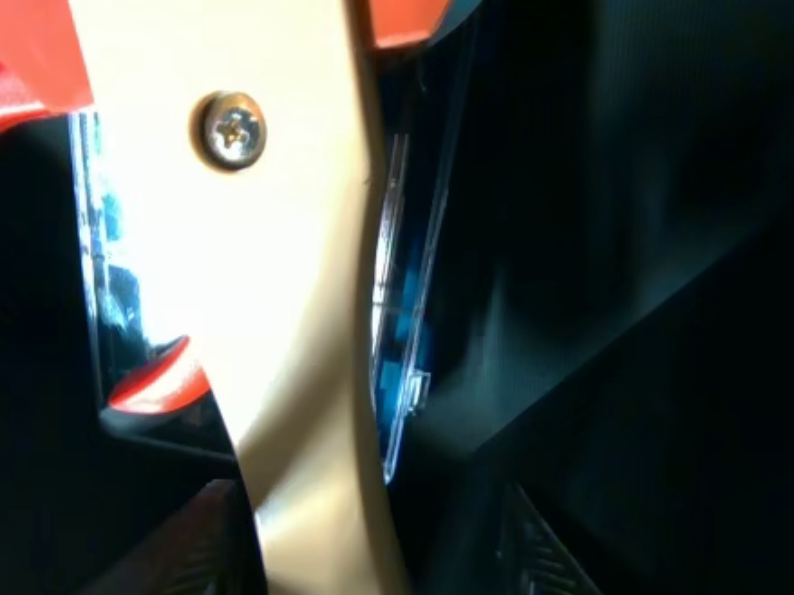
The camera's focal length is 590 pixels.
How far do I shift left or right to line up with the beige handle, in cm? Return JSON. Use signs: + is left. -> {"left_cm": 2.0}
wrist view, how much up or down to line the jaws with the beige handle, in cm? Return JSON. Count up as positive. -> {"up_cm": 7.1}
